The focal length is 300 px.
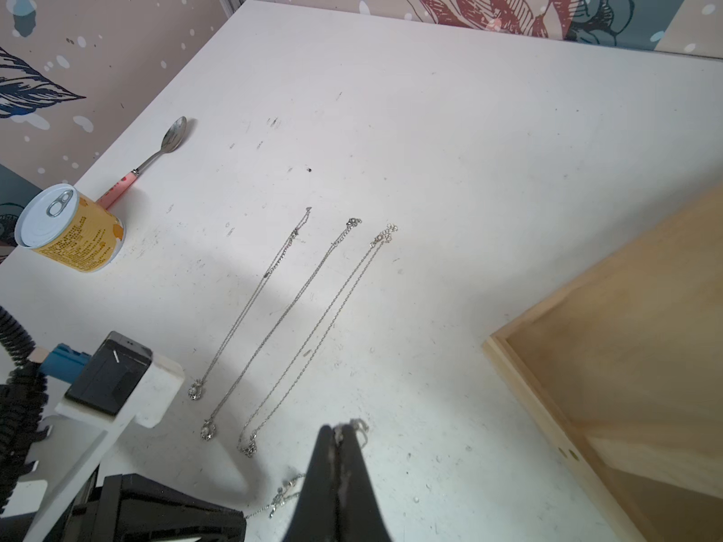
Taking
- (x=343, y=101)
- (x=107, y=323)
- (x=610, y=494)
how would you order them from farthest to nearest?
1. (x=343, y=101)
2. (x=107, y=323)
3. (x=610, y=494)

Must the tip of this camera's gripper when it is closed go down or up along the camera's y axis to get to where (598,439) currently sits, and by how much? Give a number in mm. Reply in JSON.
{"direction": "down", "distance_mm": 33}

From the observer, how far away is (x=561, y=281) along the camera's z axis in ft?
0.847

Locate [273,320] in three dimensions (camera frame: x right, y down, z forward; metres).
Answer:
(-0.084, 0.043, 0.279)

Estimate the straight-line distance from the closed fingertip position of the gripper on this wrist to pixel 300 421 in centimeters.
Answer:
16.6

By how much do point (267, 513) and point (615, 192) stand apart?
37.3cm

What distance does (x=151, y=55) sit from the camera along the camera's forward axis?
48.0cm

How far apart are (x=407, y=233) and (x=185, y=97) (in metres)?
0.402

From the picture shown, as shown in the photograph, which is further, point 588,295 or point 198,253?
point 198,253

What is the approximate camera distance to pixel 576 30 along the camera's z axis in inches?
14.96

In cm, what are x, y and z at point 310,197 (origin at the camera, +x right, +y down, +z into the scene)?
(-5.7, -7.6, 32.9)

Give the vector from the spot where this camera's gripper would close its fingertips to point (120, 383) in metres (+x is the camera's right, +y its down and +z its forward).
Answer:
(-0.111, 0.002, 0.044)

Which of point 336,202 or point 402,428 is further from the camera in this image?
point 336,202

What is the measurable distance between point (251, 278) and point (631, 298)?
1.037 feet

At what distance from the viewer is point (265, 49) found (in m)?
0.453

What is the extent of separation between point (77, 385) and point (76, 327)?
254mm

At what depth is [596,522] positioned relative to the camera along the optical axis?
0.200m

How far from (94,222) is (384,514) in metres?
0.385

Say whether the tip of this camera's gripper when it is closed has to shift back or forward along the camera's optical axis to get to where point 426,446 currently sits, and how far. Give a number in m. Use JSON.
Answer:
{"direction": "forward", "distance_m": 0.130}

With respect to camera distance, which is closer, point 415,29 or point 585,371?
point 585,371

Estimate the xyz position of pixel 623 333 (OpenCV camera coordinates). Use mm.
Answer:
(187, 42, 236)

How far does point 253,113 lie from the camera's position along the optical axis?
0.399 meters

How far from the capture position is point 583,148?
303 millimetres

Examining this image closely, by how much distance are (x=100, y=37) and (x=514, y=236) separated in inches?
24.20

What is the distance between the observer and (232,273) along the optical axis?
30.6 cm

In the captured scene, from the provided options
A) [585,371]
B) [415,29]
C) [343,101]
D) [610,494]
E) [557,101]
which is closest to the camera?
[610,494]

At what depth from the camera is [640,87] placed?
0.320 meters
